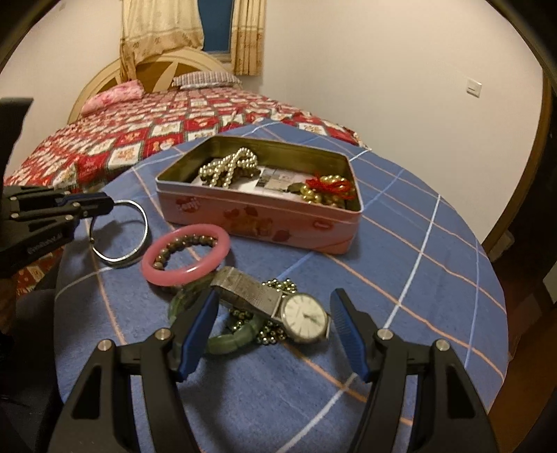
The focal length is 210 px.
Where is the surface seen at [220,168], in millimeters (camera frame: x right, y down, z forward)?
(-61, -82, 238)

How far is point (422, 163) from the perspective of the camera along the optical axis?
1.063m

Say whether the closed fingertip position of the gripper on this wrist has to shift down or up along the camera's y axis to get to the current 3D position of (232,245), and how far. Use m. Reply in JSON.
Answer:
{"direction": "up", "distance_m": 0.030}

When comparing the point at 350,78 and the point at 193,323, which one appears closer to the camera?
the point at 193,323

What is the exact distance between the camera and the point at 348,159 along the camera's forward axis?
258 mm

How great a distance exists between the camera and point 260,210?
7.05 inches

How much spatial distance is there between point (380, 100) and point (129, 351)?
5.734ft

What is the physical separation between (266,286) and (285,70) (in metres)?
2.709

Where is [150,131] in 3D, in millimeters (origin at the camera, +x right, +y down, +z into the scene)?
(-311, -270, 432)

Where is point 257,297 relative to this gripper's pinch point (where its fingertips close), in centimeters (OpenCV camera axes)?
(-0.9, -0.3, -1.0)

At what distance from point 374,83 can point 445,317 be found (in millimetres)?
1699

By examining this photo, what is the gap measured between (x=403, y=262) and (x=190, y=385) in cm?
21.9

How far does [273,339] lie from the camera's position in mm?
129

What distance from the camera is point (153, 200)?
0.227 m

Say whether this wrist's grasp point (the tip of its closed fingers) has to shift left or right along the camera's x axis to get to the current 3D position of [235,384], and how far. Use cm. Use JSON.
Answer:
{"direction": "left", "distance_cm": 2.3}

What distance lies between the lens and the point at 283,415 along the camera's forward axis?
0.091 meters

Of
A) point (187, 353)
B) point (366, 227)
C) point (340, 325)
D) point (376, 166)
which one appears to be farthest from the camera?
point (376, 166)

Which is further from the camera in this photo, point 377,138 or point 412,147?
point 377,138

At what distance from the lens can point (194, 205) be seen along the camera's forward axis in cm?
18.8

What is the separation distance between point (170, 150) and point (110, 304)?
302mm

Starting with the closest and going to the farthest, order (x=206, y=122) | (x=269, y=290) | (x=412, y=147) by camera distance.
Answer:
(x=269, y=290) < (x=206, y=122) < (x=412, y=147)

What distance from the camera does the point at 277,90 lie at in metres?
2.106

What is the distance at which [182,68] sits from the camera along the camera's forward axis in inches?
58.80

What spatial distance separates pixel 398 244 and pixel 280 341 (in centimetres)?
17.3

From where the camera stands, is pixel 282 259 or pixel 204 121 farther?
pixel 204 121

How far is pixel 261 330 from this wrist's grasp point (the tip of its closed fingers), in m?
0.025

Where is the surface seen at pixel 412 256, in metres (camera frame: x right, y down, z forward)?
(0.155, 0.021, 0.199)
